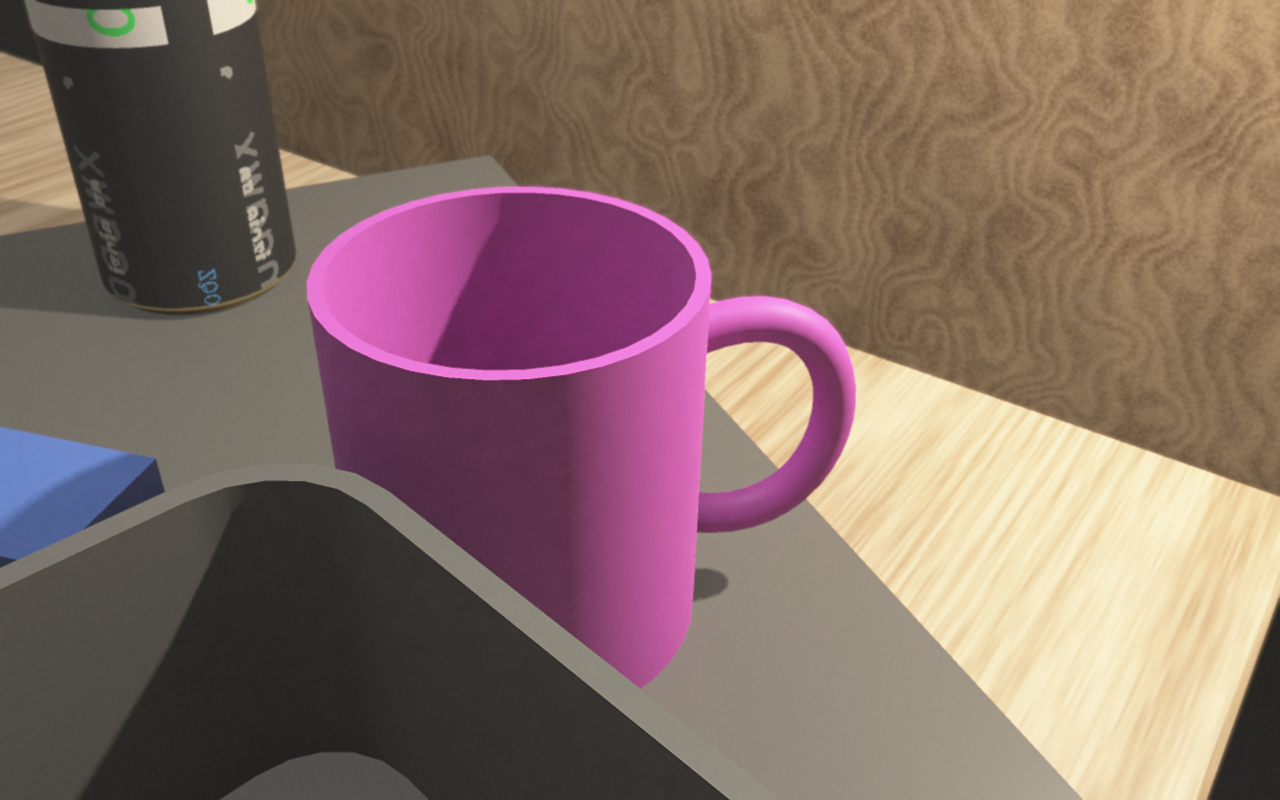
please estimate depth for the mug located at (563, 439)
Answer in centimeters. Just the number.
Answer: 22
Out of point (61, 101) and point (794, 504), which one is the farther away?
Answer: point (61, 101)
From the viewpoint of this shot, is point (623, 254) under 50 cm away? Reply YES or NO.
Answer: YES
